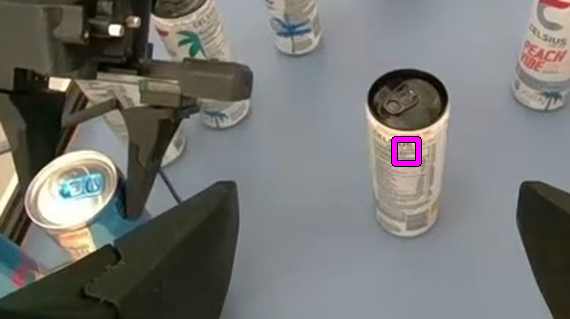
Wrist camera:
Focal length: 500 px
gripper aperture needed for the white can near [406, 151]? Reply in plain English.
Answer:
The breadth of the white can near [406, 151] is about 52 millimetres.
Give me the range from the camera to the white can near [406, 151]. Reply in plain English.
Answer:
Along the camera's viewing axis, the white can near [406, 151] is 337 millimetres out.
